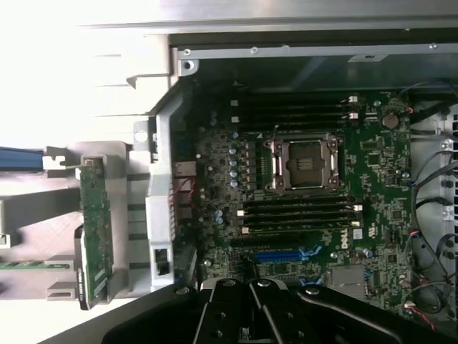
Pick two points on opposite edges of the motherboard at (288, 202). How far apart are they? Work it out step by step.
Real size ≈ 29.8 cm
Opposite edges: (181, 203), (409, 202)
Apparent size = √((409 − 181)² + (203 − 202)²) = 228 px
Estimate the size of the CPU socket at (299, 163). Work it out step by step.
Real size ≈ 8.4 cm
Opposite edges: (272, 165), (337, 162)
Apparent size = √((337 − 272)² + (165 − 162)²) = 65 px
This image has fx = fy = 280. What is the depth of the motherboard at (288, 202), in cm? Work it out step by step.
Depth = focal length × real size ÷ apparent size = 280 × 29.8 ÷ 228 = 36.6 cm
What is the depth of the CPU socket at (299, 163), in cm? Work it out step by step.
Depth = focal length × real size ÷ apparent size = 280 × 8.4 ÷ 65 = 36.2 cm
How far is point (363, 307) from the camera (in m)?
0.089
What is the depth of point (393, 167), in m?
0.367
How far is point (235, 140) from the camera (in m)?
0.358
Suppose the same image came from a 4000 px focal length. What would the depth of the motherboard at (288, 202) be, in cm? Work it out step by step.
Depth = focal length × real size ÷ apparent size = 4000 × 29.8 ÷ 228 = 522.8 cm
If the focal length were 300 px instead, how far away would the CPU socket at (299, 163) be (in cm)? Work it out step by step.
Depth = focal length × real size ÷ apparent size = 300 × 8.4 ÷ 65 = 38.8 cm
